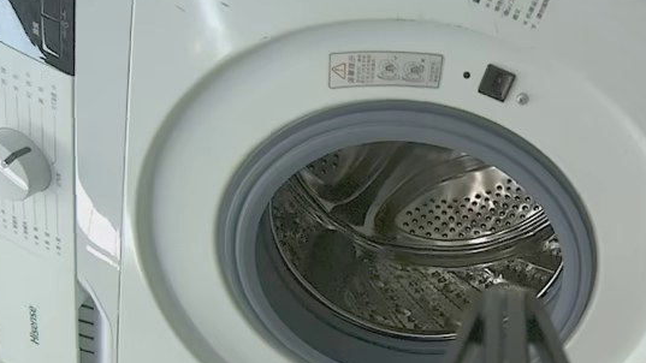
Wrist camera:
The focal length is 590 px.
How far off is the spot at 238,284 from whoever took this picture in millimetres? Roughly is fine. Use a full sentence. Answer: From the look of it, the spot at 238,284 is 590 millimetres from the camera.
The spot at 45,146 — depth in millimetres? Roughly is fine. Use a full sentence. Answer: Relative to the camera, the spot at 45,146 sits at a depth of 538 millimetres.
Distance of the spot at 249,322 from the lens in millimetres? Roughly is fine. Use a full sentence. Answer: The distance between the lens and the spot at 249,322 is 617 millimetres.
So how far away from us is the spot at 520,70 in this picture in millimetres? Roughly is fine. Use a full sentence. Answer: The spot at 520,70 has a depth from the camera of 419 millimetres.
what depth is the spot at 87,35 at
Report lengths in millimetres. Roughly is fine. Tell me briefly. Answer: The spot at 87,35 is at a depth of 473 millimetres.
